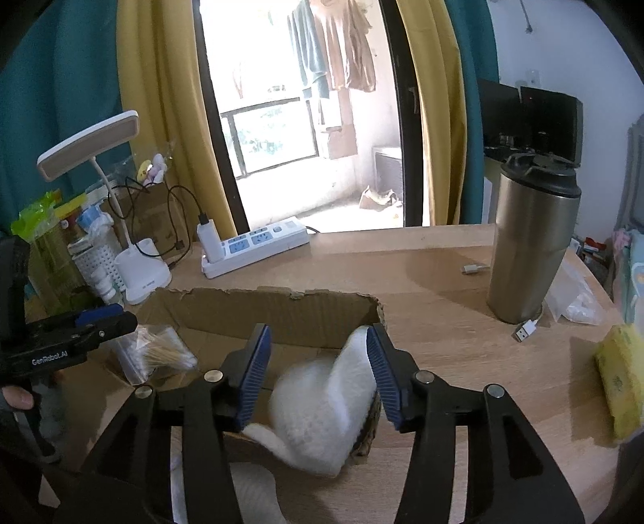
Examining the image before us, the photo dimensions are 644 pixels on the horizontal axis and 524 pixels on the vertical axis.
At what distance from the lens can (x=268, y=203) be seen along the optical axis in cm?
232.3

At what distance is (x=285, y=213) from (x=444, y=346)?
2.33m

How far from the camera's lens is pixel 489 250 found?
319 millimetres

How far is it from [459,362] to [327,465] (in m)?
0.17

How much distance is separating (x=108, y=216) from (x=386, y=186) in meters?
2.37

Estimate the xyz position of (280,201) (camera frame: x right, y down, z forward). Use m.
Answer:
(-0.366, -0.608, 2.355)

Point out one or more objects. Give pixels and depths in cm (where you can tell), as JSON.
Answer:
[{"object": "steel tumbler", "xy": [531, 241], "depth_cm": 15.6}, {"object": "USB cable", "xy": [523, 330]}, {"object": "yellow pack", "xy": [620, 379]}, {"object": "white soft cloth", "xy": [322, 407], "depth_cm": 11.4}, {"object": "open cardboard box", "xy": [281, 310], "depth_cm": 22.5}]

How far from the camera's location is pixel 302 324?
0.23 metres

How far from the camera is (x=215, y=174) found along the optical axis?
0.53 metres

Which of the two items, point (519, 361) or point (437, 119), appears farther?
point (437, 119)

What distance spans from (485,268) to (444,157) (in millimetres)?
617

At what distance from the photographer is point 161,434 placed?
0.175 ft

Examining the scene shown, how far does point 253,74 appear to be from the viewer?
4.967ft

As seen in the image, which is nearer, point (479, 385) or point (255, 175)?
point (479, 385)

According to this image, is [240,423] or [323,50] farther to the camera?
[323,50]

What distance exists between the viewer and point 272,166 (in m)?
2.20

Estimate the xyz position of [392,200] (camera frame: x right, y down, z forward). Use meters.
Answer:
(0.703, -0.596, 2.238)

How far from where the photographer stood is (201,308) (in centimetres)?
25.5
